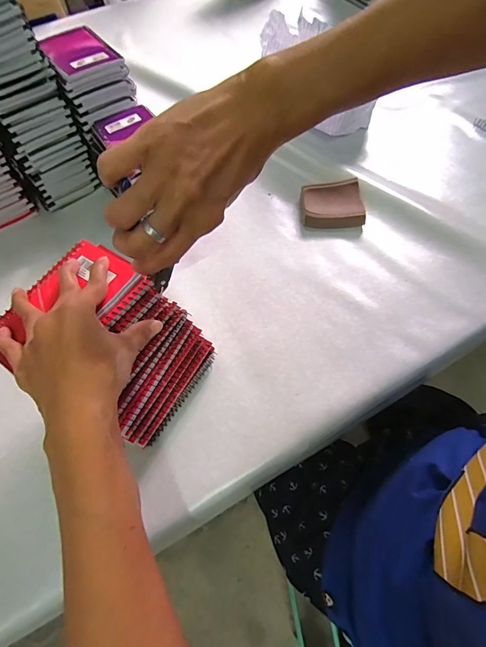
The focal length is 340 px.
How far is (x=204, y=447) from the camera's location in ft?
1.228

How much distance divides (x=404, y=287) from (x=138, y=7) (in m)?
1.117

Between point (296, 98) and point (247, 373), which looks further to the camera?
point (247, 373)

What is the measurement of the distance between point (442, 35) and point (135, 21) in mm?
1046

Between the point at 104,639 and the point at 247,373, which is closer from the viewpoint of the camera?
the point at 104,639

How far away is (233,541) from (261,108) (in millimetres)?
1153

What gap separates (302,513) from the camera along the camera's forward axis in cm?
47.0

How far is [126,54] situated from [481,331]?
3.342 feet

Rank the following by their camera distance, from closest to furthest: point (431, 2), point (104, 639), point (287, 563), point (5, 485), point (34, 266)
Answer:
point (104, 639)
point (431, 2)
point (5, 485)
point (287, 563)
point (34, 266)

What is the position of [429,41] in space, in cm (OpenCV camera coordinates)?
(11.3, -17.0, 20.8)

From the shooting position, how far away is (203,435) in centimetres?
38.2

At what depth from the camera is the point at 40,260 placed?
0.531 meters

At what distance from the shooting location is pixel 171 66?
885 mm

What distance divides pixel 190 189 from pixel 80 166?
46.6 centimetres

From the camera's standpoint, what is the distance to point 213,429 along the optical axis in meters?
0.385

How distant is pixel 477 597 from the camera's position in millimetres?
199

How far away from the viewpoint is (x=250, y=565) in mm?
1028

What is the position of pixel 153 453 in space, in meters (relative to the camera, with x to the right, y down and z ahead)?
(-0.098, 0.142, 0.377)

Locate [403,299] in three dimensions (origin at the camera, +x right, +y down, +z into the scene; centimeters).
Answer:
(21.1, -3.1, 45.3)

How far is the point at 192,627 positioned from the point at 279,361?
0.982 meters

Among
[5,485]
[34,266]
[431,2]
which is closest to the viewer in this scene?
[431,2]

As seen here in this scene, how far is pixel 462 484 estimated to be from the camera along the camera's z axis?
29.2 cm

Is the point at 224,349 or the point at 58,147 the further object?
the point at 58,147
